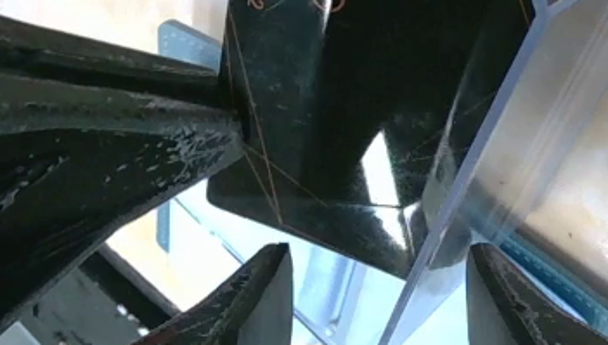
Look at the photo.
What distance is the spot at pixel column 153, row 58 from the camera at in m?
0.136 m.
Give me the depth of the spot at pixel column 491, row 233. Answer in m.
0.168 m.
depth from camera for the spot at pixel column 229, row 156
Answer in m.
0.145 m.
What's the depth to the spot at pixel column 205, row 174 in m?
0.143 m.
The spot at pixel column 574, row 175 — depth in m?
0.168 m.
